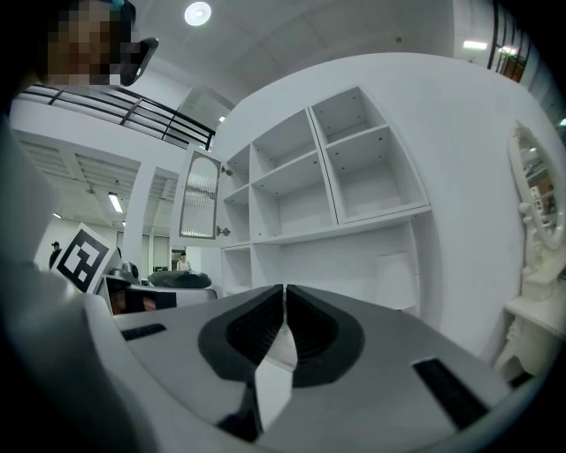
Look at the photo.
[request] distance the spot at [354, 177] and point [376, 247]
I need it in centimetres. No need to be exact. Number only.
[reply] 37
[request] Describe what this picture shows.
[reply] A wide-angle view over a grey and black gripper shows a white wall unit with empty compartments and an open glass-paneled door, with an ornate white mirror to the right and a black-and-white marker to the left.
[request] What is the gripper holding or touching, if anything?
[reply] Nothing that can be clearly seen
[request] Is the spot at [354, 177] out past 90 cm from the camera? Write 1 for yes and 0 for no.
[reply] 0
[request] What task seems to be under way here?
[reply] It isn't clear, but the gripper seems to be working near a mostly empty white shelving unit, perhaps to place or fetch something.
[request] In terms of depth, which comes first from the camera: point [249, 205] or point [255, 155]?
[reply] point [249, 205]
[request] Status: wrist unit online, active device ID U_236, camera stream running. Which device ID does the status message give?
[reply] The status message gives the device ID as U_236.
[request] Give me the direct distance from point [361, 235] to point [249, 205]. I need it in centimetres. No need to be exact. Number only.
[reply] 59
